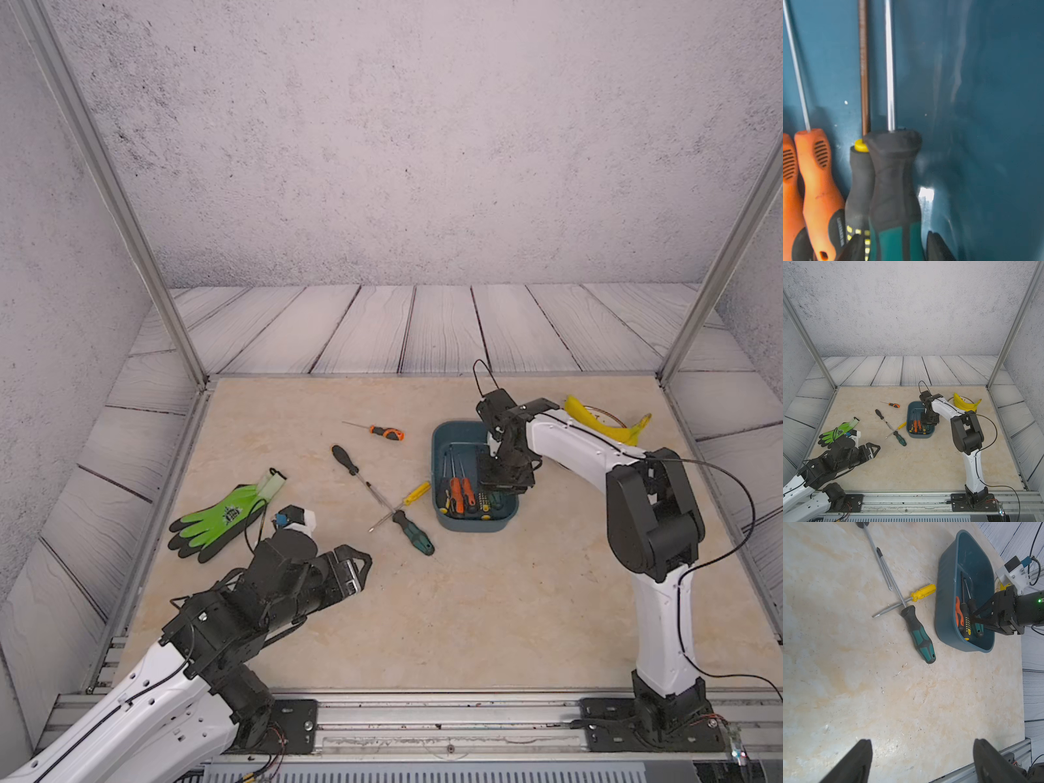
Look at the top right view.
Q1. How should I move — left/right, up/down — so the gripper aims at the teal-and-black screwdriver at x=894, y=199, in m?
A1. 0.002 m to the left and 0.031 m up.

